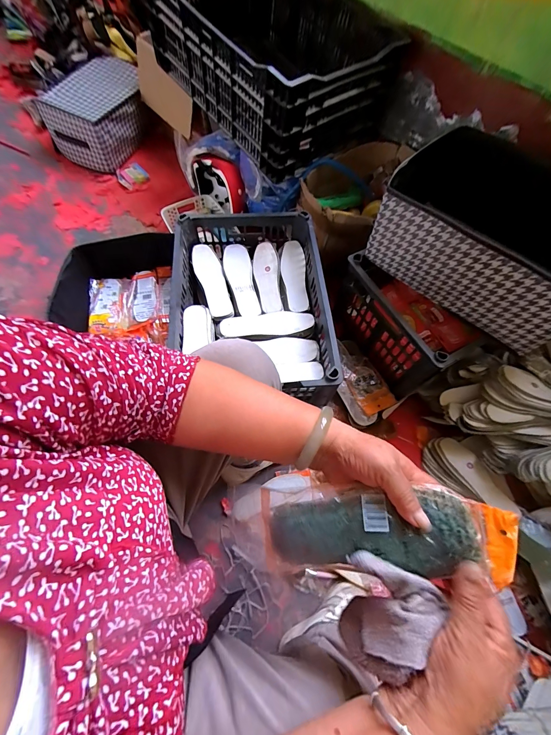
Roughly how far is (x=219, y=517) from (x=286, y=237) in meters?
0.755

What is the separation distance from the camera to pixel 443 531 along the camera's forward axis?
0.269m

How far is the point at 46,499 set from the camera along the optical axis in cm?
19.5

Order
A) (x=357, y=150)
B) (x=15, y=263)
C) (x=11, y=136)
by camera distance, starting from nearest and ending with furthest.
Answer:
1. (x=357, y=150)
2. (x=15, y=263)
3. (x=11, y=136)

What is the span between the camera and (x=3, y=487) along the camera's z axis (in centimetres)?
17.5

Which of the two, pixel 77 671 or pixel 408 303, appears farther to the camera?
pixel 408 303

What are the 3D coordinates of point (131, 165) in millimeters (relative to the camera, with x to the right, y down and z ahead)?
(-617, -864, 1323)

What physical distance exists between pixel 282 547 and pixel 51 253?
1290mm

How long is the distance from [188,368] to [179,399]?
0.114ft

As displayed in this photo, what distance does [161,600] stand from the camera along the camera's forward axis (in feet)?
0.768

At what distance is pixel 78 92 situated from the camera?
131.2 cm

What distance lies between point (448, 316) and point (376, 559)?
0.828m

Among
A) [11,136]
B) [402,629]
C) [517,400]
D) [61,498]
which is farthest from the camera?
[11,136]

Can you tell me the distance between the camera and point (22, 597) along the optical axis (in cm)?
16.2

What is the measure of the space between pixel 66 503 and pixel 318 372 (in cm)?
55.2

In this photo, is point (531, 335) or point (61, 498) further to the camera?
point (531, 335)

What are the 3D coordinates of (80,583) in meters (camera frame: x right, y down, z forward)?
(-0.119, 0.132, 0.189)

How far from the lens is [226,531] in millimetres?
737

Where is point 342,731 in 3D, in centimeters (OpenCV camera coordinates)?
(5.0, 27.5, 23.3)

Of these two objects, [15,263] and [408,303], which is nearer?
[408,303]

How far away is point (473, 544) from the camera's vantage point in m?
0.263

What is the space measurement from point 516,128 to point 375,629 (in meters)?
1.028

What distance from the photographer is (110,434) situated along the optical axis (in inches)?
10.69
